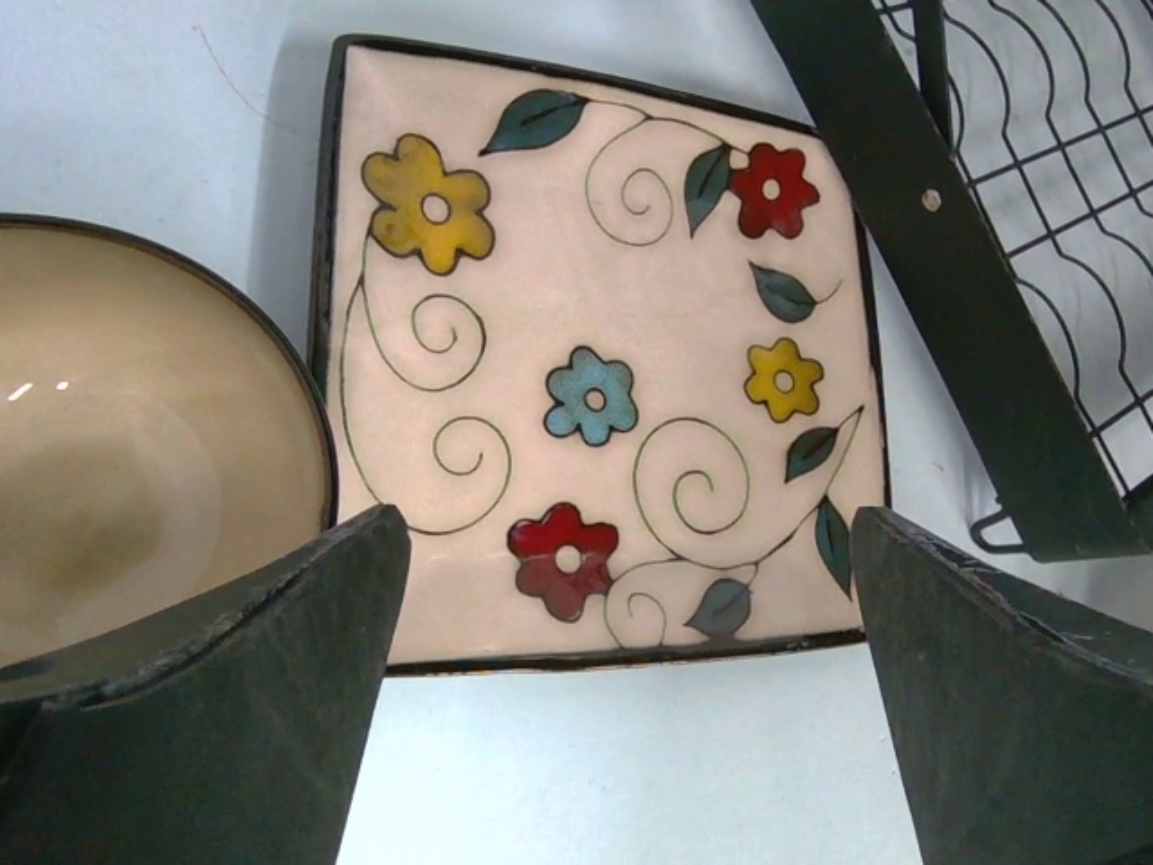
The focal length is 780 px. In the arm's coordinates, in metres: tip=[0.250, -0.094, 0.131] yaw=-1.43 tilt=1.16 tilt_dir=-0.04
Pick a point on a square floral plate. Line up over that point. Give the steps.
Square floral plate: at (593, 337)
Where the gripper would land: (498, 566)
Error right in the picture ≈ 0.032 m
Error up in the picture ≈ 0.083 m
Picture right, in the arm's axes = (cos(yaw), sin(yaw)) = (cos(-1.43), sin(-1.43)) = (0.140, -0.990)
Picture up, in the arm's axes = (-sin(yaw), cos(yaw)) = (0.990, 0.140)
Move = error right * picture right + error up * picture up = 0.032 * (0.140, -0.990) + 0.083 * (0.990, 0.140) = (0.087, -0.020) m
Target = tip + move = (0.250, -0.094) + (0.087, -0.020) = (0.337, -0.114) m
Distance to move = sqrt(0.087^2 + (-0.020)^2) = 0.089 m
Lined up before moving (within 0.02 m)? 0.089 >= 0.02, so no
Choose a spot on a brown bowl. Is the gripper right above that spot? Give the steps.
Brown bowl: at (101, 464)
Where the gripper would land: (498, 566)
Error right in the picture ≈ -0.113 m
Error up in the picture ≈ 0.026 m
Picture right, in the arm's axes = (cos(yaw), sin(yaw)) = (cos(-1.43), sin(-1.43)) = (0.140, -0.990)
Picture up, in the arm's axes = (-sin(yaw), cos(yaw)) = (0.990, 0.140)
Move = error right * picture right + error up * picture up = -0.113 * (0.140, -0.990) + 0.026 * (0.990, 0.140) = (0.010, 0.116) m
Target = tip + move = (0.250, -0.094) + (0.010, 0.116) = (0.260, 0.022) m
Distance to move = sqrt(0.010^2 + 0.116^2) = 0.116 m
Lined up (within 0.02 m)? 0.116 >= 0.02, so no
